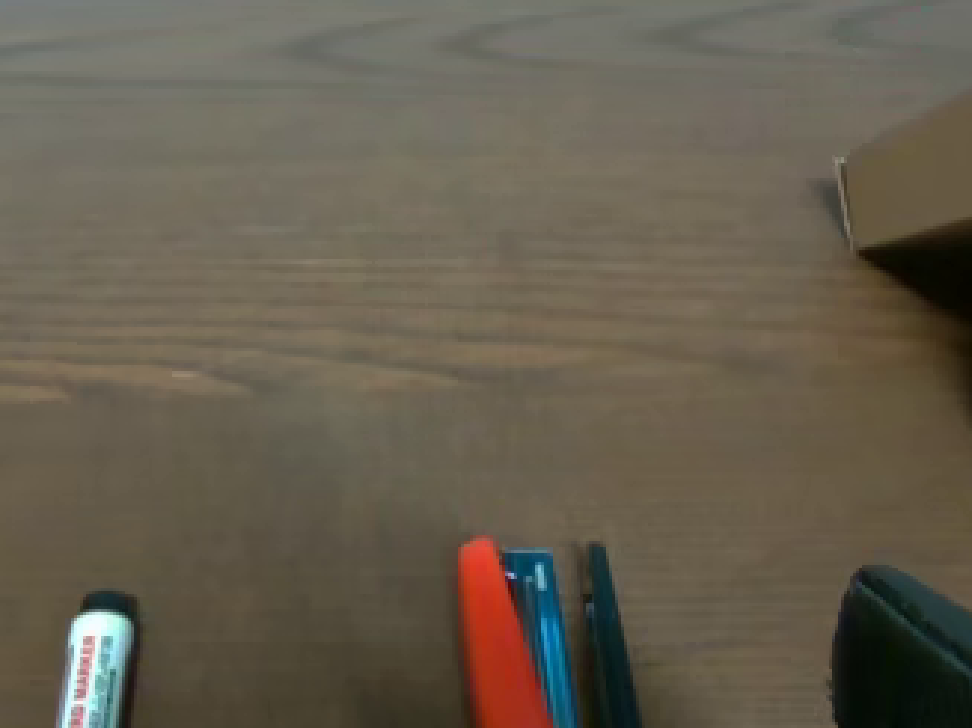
Shift the hand to face the whiteboard marker: how much over and up or down in cm? Just the number. Positive means right and up.
-6.6, -12.2
How far forward until the jaws are level with the whiteboard marker in cm? Just the number.
9.4
